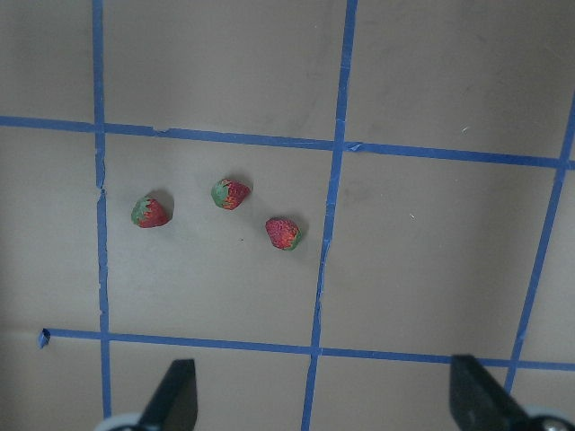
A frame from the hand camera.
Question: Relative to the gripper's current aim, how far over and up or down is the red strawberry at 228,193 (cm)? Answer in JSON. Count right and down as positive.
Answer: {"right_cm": -7.4, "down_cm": -5.5}

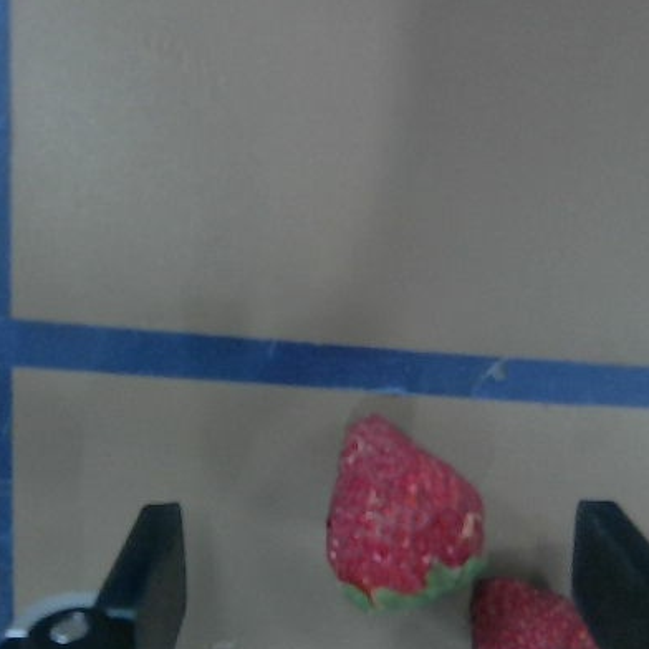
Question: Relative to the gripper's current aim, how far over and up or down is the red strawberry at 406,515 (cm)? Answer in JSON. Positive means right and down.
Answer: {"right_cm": 0.4, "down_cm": -1.1}

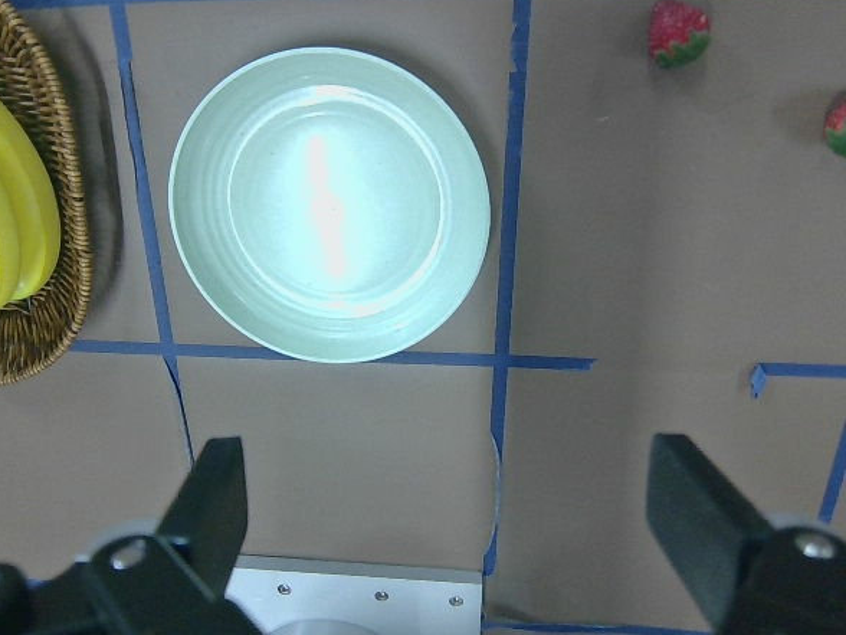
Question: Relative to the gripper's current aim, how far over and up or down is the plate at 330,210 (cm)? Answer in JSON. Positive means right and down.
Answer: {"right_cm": -6.0, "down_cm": -3.1}

